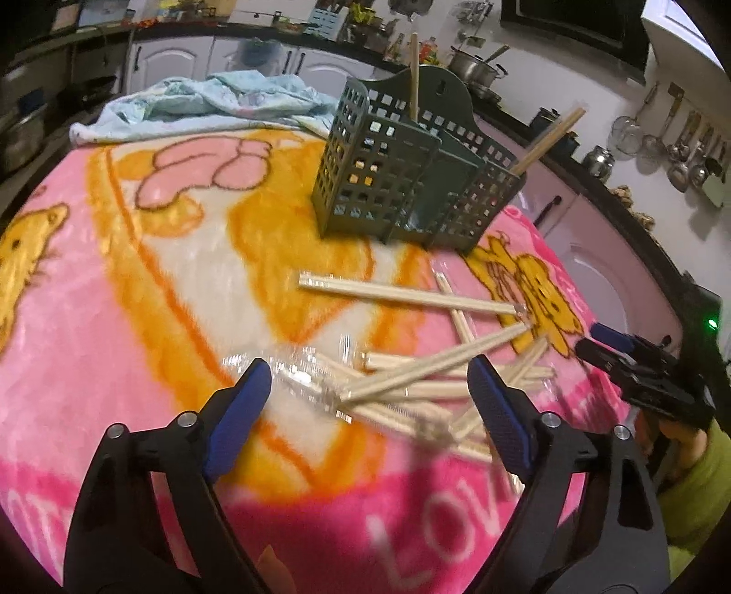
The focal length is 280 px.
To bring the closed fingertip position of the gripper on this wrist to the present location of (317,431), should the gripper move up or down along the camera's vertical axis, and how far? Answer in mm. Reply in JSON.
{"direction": "down", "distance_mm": 34}

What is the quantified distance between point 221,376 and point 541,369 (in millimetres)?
243

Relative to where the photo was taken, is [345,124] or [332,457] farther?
[345,124]

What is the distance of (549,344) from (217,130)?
47.7 centimetres

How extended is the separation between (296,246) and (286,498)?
166 mm

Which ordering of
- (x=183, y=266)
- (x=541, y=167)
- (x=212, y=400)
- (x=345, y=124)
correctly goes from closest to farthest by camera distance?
(x=212, y=400) < (x=183, y=266) < (x=345, y=124) < (x=541, y=167)

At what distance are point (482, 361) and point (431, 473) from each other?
0.252 feet

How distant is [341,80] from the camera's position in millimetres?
1115

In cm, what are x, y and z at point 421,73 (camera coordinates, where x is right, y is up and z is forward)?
(4.9, 19.1, 19.0)

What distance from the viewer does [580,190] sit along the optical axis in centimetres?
44.2

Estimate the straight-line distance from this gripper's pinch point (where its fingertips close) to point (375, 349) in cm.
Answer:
4.1

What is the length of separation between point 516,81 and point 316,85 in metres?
1.020

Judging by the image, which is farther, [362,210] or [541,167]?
[541,167]

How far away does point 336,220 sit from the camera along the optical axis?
21.9cm

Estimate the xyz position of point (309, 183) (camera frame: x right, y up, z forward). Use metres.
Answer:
(-0.058, 0.110, 0.270)

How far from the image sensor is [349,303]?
0.188 m

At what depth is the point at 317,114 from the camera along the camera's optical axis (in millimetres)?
396

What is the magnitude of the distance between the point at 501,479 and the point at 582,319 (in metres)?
0.322

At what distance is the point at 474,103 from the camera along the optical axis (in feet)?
2.119

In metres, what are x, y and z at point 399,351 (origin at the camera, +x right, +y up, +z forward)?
(0.022, -0.039, 0.177)

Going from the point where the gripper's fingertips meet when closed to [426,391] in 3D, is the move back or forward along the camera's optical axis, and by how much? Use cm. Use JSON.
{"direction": "forward", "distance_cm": 2.4}

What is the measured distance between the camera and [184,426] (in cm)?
6.3

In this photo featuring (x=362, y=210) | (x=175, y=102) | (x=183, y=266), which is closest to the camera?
(x=183, y=266)

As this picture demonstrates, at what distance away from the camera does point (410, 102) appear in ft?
0.658

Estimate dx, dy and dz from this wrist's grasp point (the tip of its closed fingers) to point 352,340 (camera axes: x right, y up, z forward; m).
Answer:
(-0.007, 0.005, 0.039)

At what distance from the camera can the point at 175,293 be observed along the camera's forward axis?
14.1cm

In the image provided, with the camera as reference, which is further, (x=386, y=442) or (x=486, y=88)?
(x=486, y=88)
